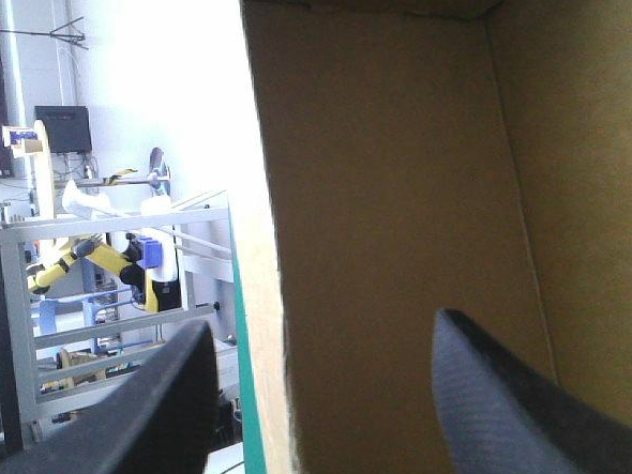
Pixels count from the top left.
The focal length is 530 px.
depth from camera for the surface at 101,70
approximately 4.226 m
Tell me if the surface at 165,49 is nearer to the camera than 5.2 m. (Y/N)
Y
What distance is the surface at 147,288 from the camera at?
approximately 2.948 m
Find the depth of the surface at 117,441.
approximately 0.073 m
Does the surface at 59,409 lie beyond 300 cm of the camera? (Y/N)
N
